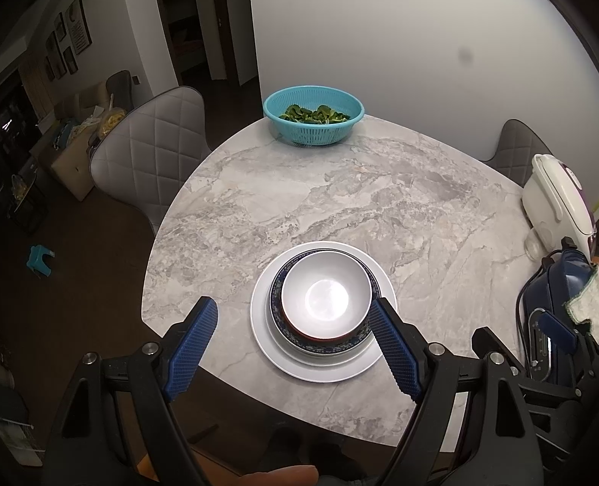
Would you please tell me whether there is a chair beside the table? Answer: Yes, there is a grey quilted chair beside the table.
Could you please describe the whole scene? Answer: A grey marble-patterned table with a curved edge holds a stack of dishes near the front and a basket of leafy greens at the back. Grey quilted chairs stand around the table, and some appliance-like items are at the right. Black gripper arms with blue ridged pads reach in from the bottom, and a dim living area is visible on the left.
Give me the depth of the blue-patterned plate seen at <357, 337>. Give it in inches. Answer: Roughly 10.9 inches.
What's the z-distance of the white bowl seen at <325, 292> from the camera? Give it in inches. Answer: Roughly 12.3 inches.
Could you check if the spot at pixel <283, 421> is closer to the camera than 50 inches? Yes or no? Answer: Yes.
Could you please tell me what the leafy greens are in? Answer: A turquoise plastic basket.
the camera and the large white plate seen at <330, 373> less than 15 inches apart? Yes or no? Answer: Yes.
